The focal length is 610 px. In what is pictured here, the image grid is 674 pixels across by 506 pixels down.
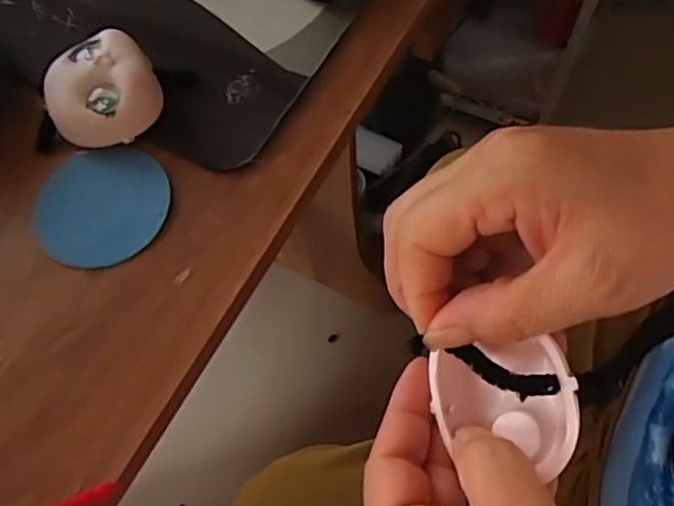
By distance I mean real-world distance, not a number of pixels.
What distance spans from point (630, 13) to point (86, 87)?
1.274m

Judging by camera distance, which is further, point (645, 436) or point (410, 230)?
point (645, 436)

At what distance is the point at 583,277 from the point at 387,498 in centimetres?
9.3

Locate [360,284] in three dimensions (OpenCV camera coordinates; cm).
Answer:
(3.3, 4.5, 87.4)

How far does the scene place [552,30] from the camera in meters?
0.927

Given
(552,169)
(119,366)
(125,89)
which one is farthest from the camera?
(125,89)

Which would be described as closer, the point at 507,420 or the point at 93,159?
the point at 507,420

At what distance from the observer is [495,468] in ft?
0.617

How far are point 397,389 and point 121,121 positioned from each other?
159 millimetres

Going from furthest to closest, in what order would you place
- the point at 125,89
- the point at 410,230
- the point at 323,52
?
the point at 323,52 > the point at 125,89 > the point at 410,230

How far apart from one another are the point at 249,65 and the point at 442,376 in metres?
0.168

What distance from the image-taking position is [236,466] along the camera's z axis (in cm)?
91.4

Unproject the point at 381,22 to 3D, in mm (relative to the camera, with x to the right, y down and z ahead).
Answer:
(22, -112, 299)

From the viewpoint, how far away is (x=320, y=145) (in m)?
0.273

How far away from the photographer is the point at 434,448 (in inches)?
8.74

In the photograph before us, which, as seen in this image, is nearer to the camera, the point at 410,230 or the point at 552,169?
the point at 552,169

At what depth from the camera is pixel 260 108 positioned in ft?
0.913

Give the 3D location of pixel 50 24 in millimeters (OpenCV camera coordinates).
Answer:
(-143, -114, 306)

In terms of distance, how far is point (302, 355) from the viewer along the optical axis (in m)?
0.966

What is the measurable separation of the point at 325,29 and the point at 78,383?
194 millimetres

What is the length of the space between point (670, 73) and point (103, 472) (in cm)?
148.8

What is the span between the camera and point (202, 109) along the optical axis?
0.916 feet

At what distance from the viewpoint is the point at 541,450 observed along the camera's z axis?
0.683 feet
